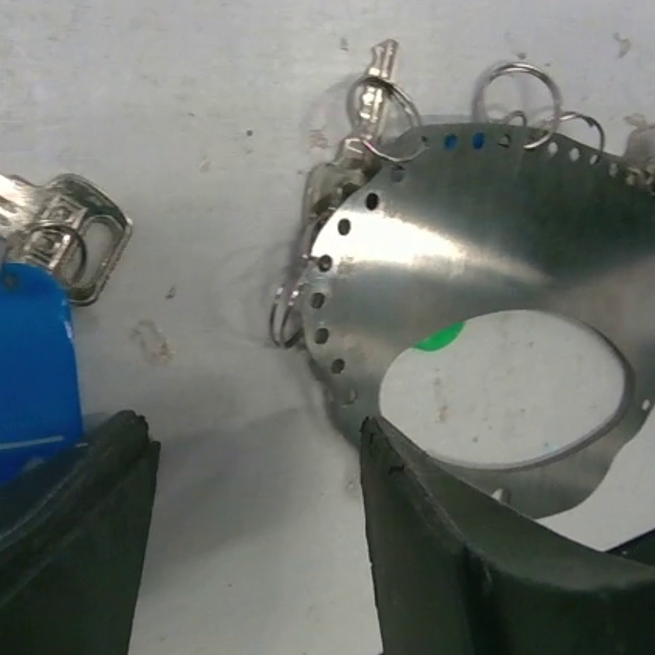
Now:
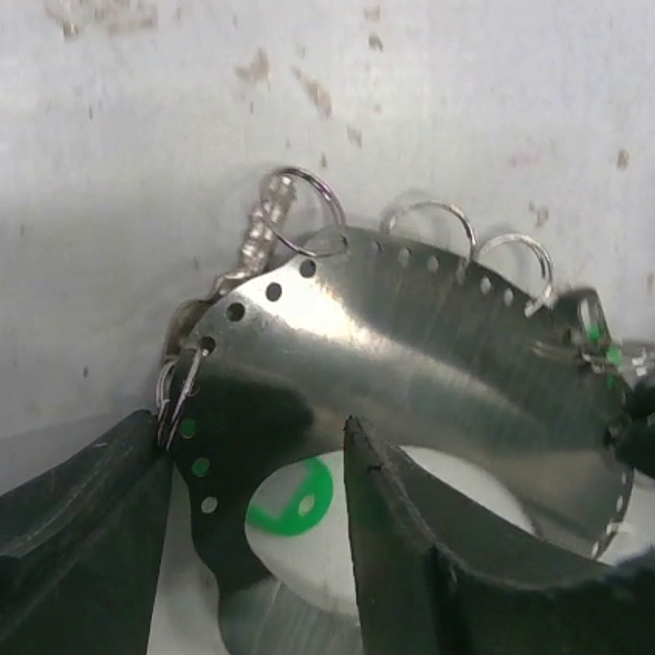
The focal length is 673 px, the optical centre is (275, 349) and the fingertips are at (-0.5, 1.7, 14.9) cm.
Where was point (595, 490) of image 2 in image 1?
out of view
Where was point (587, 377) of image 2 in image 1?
out of view
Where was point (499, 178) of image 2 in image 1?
[590, 3]
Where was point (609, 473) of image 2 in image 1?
out of view
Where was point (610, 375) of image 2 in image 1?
out of view
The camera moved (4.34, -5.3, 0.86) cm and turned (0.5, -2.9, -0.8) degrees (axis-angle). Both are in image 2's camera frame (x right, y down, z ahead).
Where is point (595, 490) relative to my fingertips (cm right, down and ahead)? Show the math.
Match in image 1: out of view, so can't triangulate
Estimated depth ≈ 21.5 cm
Right of the camera = (x − centre x) × depth / focal length = (595 − 275) × 21.5 / 673 = 10.2 cm
Down from the camera = (y − centre y) × depth / focal length = (490 − 349) × 21.5 / 673 = 4.5 cm
From the fingertips = (right, down, depth) − fingertips = (10.2, 4.5, 21.5) − (-0.5, 1.7, 14.9) = (10.7, 2.8, 6.6) cm
Between the fingers? no
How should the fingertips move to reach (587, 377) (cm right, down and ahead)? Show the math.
Match in image 1: out of view, so can't triangulate
Estimated depth ≈ 20.3 cm
Right of the camera = (x − centre x) × depth / focal length = (587 − 275) × 20.3 / 673 = 9.4 cm
Down from the camera = (y − centre y) × depth / focal length = (377 − 349) × 20.3 / 673 = 0.8 cm
From the fingertips = (right, down, depth) − fingertips = (9.4, 0.8, 20.3) − (-0.5, 1.7, 14.9) = (9.9, -0.9, 5.4) cm
Between the fingers? no
